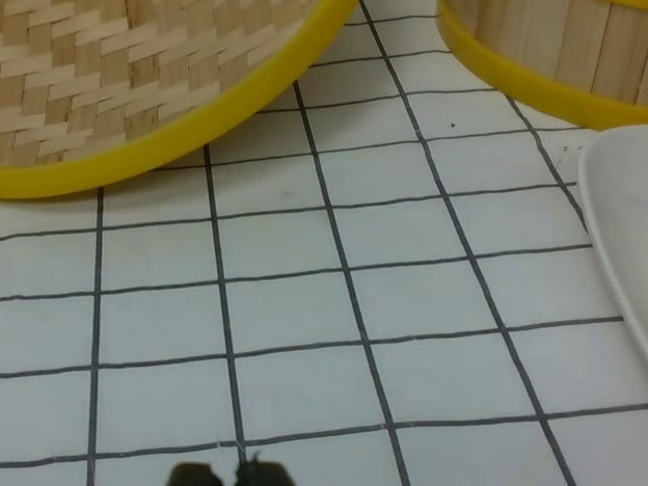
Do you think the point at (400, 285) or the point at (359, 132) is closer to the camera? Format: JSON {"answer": "point at (400, 285)"}
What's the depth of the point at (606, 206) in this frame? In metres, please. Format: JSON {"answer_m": 0.350}
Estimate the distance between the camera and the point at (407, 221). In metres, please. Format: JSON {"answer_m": 0.370}
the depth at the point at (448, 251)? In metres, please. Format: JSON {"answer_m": 0.356}
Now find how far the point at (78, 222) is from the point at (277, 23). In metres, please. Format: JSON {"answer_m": 0.119}
